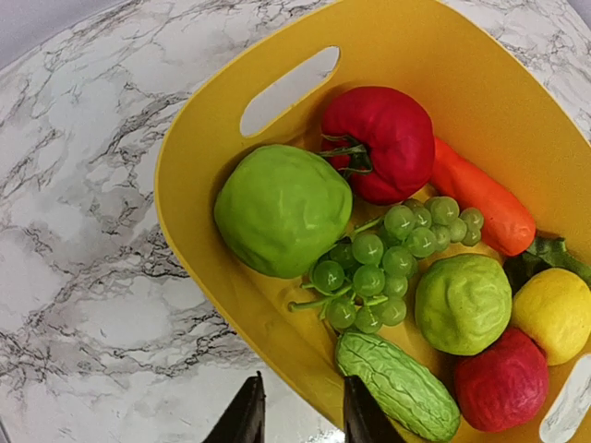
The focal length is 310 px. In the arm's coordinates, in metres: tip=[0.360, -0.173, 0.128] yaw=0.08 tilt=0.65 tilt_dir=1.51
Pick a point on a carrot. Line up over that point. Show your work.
Carrot: pixel (510, 225)
Going straight down, the gripper lands at: (290, 347)
Offset right in the picture ≈ 0.165 m
Offset up in the picture ≈ 0.073 m
Picture right, in the arm's axes = (cos(yaw), sin(yaw)) = (cos(0.08), sin(0.08)) = (0.997, 0.080)
Picture up, in the arm's axes = (-sin(yaw), cos(yaw)) = (-0.080, 0.997)
Move = offset right * picture right + offset up * picture up = 0.165 * (0.997, 0.080) + 0.073 * (-0.080, 0.997) = (0.159, 0.086) m
Goal = tip + move = (0.360, -0.173) + (0.159, 0.086) = (0.519, -0.087) m
Distance to move = sqrt(0.159^2 + 0.086^2) = 0.181 m
Lined up before moving (within 0.02 m)? 0.181 >= 0.02, so no
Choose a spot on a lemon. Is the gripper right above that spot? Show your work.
Lemon: pixel (552, 304)
Going straight down, the gripper lands at: (290, 347)
Offset right in the picture ≈ 0.187 m
Offset up in the picture ≈ 0.011 m
Picture right, in the arm's axes = (cos(yaw), sin(yaw)) = (cos(0.08), sin(0.08)) = (0.997, 0.080)
Picture up, in the arm's axes = (-sin(yaw), cos(yaw)) = (-0.080, 0.997)
Move = offset right * picture right + offset up * picture up = 0.187 * (0.997, 0.080) + 0.011 * (-0.080, 0.997) = (0.186, 0.026) m
Goal = tip + move = (0.360, -0.173) + (0.186, 0.026) = (0.546, -0.147) m
Distance to move = sqrt(0.186^2 + 0.026^2) = 0.188 m
Lined up (within 0.02 m)? 0.188 >= 0.02, so no
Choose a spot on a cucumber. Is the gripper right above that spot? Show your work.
Cucumber: pixel (407, 391)
Going straight down, the gripper lands at: (290, 347)
Offset right in the picture ≈ 0.073 m
Offset up in the picture ≈ -0.034 m
Picture right, in the arm's axes = (cos(yaw), sin(yaw)) = (cos(0.08), sin(0.08)) = (0.997, 0.080)
Picture up, in the arm's axes = (-sin(yaw), cos(yaw)) = (-0.080, 0.997)
Move = offset right * picture right + offset up * picture up = 0.073 * (0.997, 0.080) + (-0.034) * (-0.080, 0.997) = (0.076, -0.028) m
Goal = tip + move = (0.360, -0.173) + (0.076, -0.028) = (0.436, -0.201) m
Distance to move = sqrt(0.076^2 + (-0.028)^2) = 0.081 m
Lined up (within 0.02 m)? 0.081 >= 0.02, so no
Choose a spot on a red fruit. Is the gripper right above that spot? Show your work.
Red fruit: pixel (501, 383)
Going straight down, the gripper lands at: (290, 347)
Offset right in the picture ≈ 0.133 m
Offset up in the picture ≈ -0.035 m
Picture right, in the arm's axes = (cos(yaw), sin(yaw)) = (cos(0.08), sin(0.08)) = (0.997, 0.080)
Picture up, in the arm's axes = (-sin(yaw), cos(yaw)) = (-0.080, 0.997)
Move = offset right * picture right + offset up * picture up = 0.133 * (0.997, 0.080) + (-0.035) * (-0.080, 0.997) = (0.135, -0.024) m
Goal = tip + move = (0.360, -0.173) + (0.135, -0.024) = (0.495, -0.197) m
Distance to move = sqrt(0.135^2 + (-0.024)^2) = 0.137 m
Lined up (within 0.02 m)? 0.137 >= 0.02, so no
